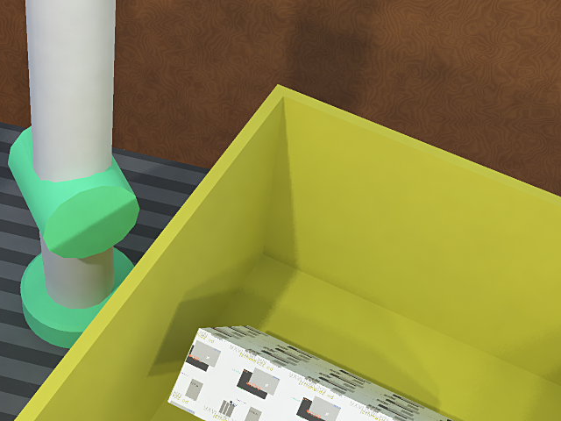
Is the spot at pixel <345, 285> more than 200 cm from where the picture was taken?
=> nope
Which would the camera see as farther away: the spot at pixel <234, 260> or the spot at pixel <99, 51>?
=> spot at pixel <234, 260>
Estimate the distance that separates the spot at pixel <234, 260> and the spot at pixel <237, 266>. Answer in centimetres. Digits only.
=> 2.1
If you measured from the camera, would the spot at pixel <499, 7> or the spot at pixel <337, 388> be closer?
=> spot at pixel <337, 388>
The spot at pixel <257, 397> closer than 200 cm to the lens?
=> yep
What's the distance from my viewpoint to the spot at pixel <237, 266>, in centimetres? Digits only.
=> 101.1
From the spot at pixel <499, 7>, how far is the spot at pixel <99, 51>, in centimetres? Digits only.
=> 57.9
